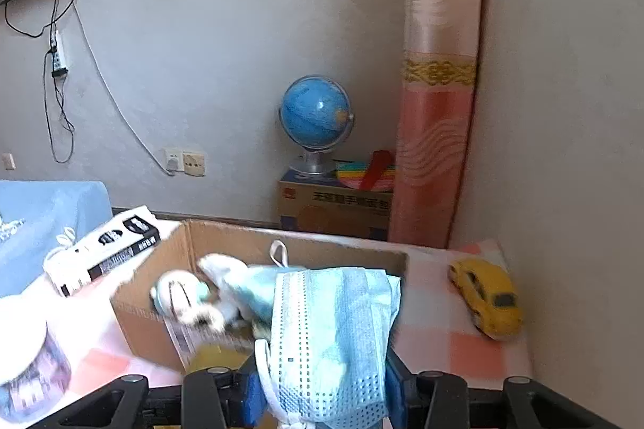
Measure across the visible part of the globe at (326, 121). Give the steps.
Real span ≈ 19.3 cm
Endpoints: (286, 133), (353, 114)
Apparent span = √((353 - 286)² + (133 - 114)²) = 70 px
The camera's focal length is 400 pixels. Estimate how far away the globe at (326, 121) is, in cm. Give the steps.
Depth = focal length × real span / apparent span = 400 × 19.3 / 70 = 110.3 cm
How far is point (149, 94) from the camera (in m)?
1.237
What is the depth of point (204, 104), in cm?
123.7
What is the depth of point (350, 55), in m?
1.078
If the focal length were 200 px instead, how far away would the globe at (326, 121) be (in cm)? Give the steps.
Depth = focal length × real span / apparent span = 200 × 19.3 / 70 = 55.1 cm
